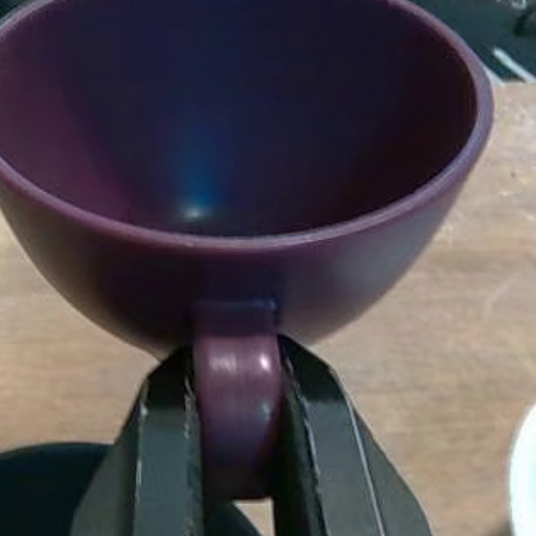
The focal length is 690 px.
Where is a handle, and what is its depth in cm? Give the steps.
Pixel: (239, 361)
Endpoints: (231, 302), (249, 497)
Size in the image = sqrt((249 - 231)^2 + (497 - 302)^2) = 196 px
Real size: about 2.6 cm
Depth = focal length * real size / size in the image = 690 * 2.6 / 196 = 9.2 cm
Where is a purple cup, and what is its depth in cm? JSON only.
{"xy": [223, 152], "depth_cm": 16.9}
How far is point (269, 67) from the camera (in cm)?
15.9
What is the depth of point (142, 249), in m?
0.09
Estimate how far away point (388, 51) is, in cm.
13.8
